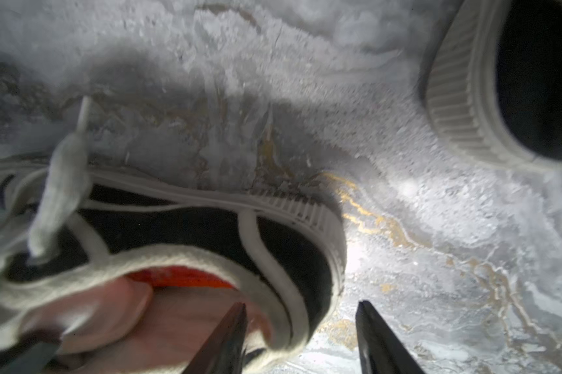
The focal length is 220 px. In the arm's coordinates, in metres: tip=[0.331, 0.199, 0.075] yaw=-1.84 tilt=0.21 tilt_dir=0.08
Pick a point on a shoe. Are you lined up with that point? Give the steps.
Shoe: pixel (527, 86)
Spot straight below the gripper: (311, 240)
Offset right in the image ≈ 0.075 m
Offset up in the image ≈ 0.087 m
Image right, in the arm's axes = (cos(yaw), sin(yaw)) = (cos(-1.84), sin(-1.84)) = (-0.266, -0.964)
Image up, in the arm's axes = (-sin(yaw), cos(yaw)) = (0.964, -0.266)
Move = offset right × image right + offset up × image up = 0.075 × (-0.266, -0.964) + 0.087 × (0.964, -0.266) = (0.064, -0.095) m
New position = tip + move = (0.331, 0.199) + (0.064, -0.095) = (0.395, 0.104) m
Length of the move = √(0.064² + (-0.095)²) = 0.115 m
Lined up (within 0.02 m)? 0.115 ≥ 0.02, so no
